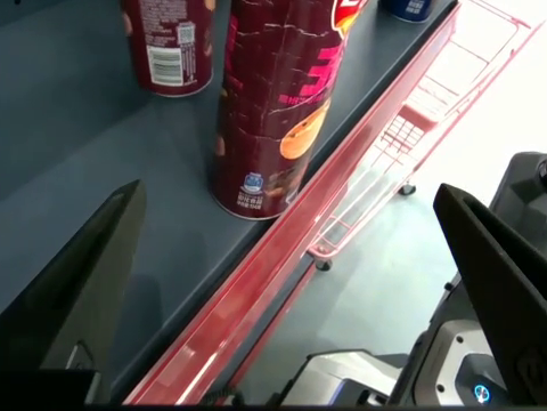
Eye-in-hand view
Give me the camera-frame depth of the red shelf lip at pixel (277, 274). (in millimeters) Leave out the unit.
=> 278
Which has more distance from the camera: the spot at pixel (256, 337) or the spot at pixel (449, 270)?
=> spot at pixel (449, 270)
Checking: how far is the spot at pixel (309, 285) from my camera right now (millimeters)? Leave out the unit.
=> 1260
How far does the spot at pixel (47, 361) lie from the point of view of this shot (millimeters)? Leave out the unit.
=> 66
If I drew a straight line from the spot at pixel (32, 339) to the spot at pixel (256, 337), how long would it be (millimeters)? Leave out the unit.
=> 1067
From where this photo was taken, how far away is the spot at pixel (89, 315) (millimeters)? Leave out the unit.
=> 83
